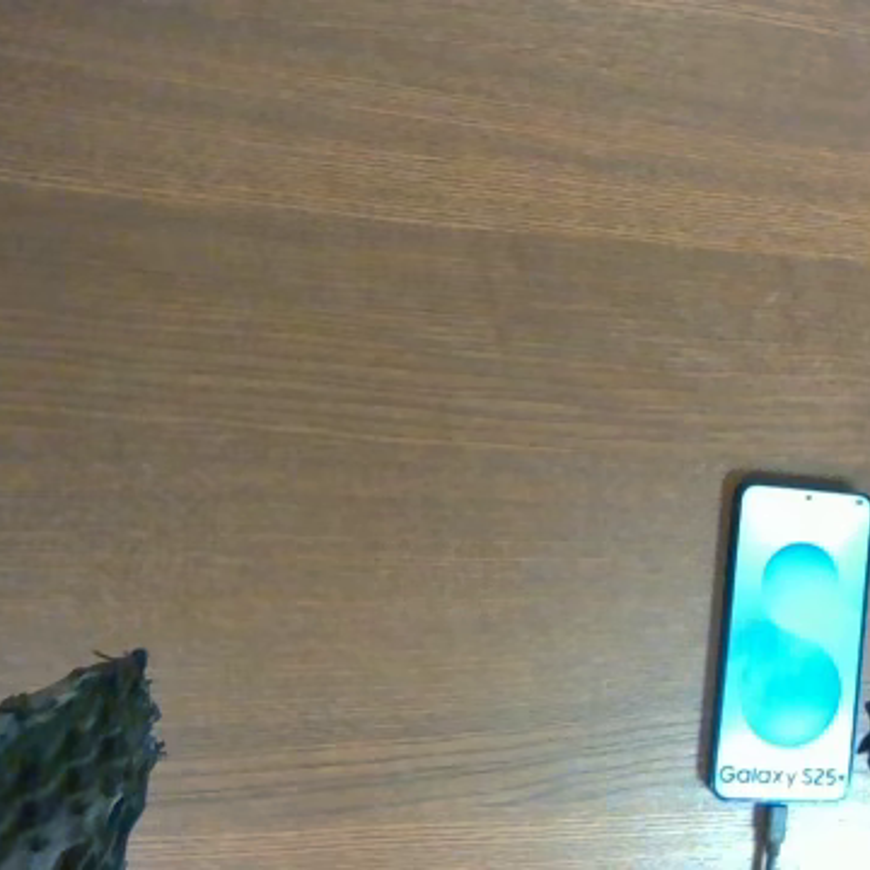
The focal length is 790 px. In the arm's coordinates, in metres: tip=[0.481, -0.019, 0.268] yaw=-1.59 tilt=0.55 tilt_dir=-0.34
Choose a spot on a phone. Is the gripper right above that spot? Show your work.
Phone: pixel (801, 547)
Where the gripper would land: (412, 545)
Gap right in the image ≈ 0.194 m
Gap up in the image ≈ -0.001 m
Image right, in the arm's axes = (cos(yaw), sin(yaw)) = (cos(-1.59), sin(-1.59)) = (-0.019, -1.000)
Image up, in the arm's axes = (-sin(yaw), cos(yaw)) = (1.000, -0.019)
Move = gap right * image right + gap up * image up = 0.194 * (-0.019, -1.000) + (-0.001) * (1.000, -0.019) = (-0.005, -0.194) m
New position = tip + move = (0.481, -0.019) + (-0.005, -0.194) = (0.476, -0.213) m
Distance to move = sqrt((-0.005)^2 + (-0.194)^2) = 0.194 m
Lined up (within 0.02 m)? 0.194 >= 0.02, so no
